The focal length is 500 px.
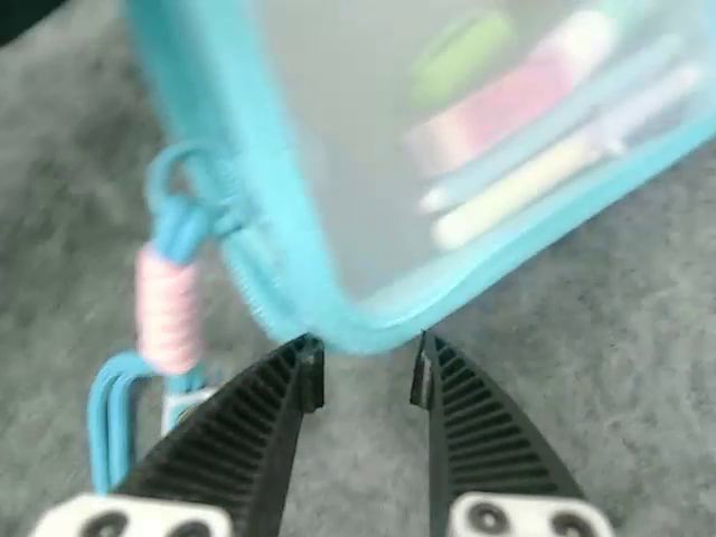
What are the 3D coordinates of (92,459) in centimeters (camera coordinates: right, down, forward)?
(-9.5, 6.5, 17.4)

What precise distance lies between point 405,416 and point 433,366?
3.13 inches

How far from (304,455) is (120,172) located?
120mm

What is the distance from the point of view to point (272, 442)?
9.4 centimetres

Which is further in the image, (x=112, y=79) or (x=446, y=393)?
(x=112, y=79)

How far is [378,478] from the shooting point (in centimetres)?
19.1

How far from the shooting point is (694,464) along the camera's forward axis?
213mm

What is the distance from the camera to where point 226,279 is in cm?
18.2

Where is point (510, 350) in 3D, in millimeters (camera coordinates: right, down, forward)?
(56, 33, 201)

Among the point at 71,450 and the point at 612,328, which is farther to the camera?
the point at 612,328

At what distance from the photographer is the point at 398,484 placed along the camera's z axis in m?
0.192

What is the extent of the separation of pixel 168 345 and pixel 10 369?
6.5 cm

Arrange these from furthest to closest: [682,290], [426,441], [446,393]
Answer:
1. [682,290]
2. [426,441]
3. [446,393]

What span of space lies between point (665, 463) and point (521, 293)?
0.312 feet

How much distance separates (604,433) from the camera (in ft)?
0.679

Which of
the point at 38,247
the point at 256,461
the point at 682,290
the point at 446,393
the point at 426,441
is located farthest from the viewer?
the point at 682,290

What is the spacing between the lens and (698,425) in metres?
0.214

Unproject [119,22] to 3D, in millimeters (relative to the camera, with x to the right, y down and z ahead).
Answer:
(-87, -86, 176)

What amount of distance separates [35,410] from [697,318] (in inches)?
10.14

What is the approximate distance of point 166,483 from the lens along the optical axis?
0.080 m

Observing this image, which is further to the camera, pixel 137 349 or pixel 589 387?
pixel 589 387

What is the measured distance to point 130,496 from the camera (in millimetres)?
77

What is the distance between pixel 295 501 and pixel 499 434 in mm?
115
